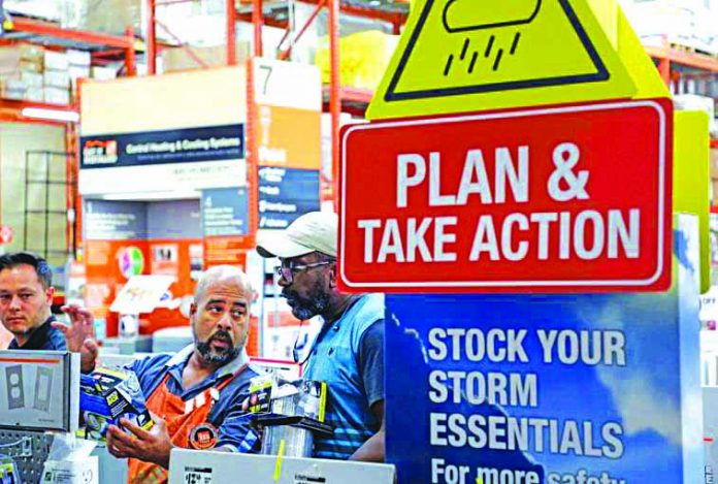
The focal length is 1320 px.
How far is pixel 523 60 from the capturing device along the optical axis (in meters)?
2.02

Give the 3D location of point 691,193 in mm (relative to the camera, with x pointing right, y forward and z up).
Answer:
(546, 2174, 80)

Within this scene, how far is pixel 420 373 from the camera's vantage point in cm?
208

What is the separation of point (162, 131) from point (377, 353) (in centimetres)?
700

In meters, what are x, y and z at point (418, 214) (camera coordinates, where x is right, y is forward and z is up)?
(0.09, 2.07, 0.04)

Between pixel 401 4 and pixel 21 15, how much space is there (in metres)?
3.67

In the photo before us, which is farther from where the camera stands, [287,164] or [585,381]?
[287,164]

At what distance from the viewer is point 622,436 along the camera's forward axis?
1896 millimetres

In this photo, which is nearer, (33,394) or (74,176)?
(33,394)

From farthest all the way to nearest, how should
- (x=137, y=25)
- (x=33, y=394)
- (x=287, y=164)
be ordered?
(x=137, y=25)
(x=287, y=164)
(x=33, y=394)

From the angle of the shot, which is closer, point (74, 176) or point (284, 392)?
point (284, 392)

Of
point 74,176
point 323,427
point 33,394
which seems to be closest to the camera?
point 323,427

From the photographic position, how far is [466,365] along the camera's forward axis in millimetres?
2033

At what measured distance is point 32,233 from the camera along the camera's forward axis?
14.7 m

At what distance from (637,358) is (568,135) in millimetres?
338

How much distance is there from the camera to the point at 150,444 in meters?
3.32

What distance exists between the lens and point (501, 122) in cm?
201

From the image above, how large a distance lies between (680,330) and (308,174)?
8.47m

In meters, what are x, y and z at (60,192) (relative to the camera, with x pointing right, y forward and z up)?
(-3.40, 15.07, 0.56)

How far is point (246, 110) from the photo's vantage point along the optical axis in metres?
9.79

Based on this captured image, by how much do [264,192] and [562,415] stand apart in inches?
315

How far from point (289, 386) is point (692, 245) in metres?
1.16

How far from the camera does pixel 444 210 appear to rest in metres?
2.04
